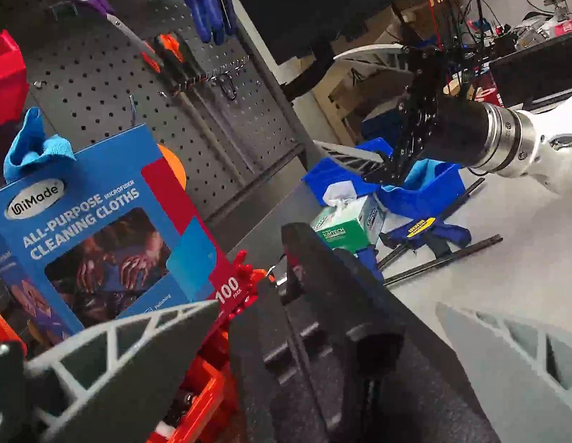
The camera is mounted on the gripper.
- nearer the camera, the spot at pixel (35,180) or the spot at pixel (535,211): The spot at pixel (35,180)
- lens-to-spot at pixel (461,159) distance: 0.343m
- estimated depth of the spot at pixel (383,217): 0.739m
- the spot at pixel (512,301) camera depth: 0.370m
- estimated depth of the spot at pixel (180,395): 0.378m
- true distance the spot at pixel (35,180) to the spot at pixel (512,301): 0.507m
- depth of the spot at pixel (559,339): 0.066m
